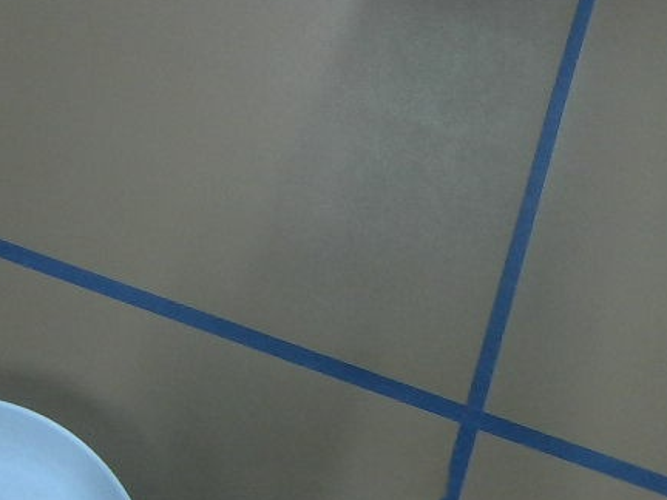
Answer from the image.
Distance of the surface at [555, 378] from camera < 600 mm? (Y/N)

Y

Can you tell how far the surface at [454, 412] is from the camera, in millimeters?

403 mm

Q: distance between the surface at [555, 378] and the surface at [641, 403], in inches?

2.0 in

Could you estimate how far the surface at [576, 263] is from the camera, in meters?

0.427 m

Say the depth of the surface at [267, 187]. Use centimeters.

43.0 cm

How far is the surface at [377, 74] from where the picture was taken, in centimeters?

45.1 cm

